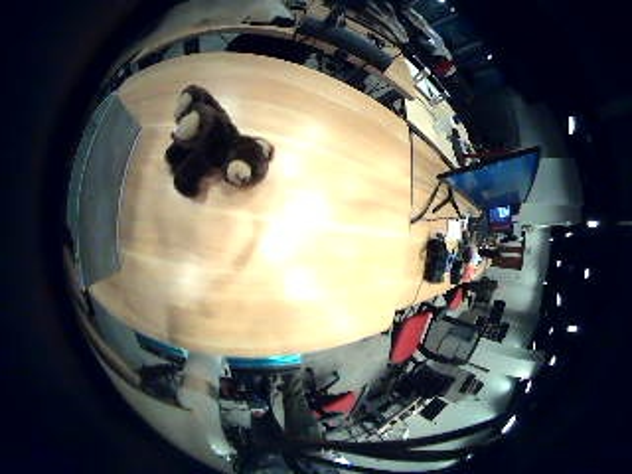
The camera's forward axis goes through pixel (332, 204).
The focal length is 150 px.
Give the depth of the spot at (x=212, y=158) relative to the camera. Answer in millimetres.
171 millimetres
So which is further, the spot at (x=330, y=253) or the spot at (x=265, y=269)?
the spot at (x=330, y=253)
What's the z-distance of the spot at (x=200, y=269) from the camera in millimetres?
203 millimetres
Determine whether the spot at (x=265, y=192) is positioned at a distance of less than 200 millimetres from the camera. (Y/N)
N
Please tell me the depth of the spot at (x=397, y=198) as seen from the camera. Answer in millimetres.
417 millimetres
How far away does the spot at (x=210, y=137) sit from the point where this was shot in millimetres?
132 millimetres
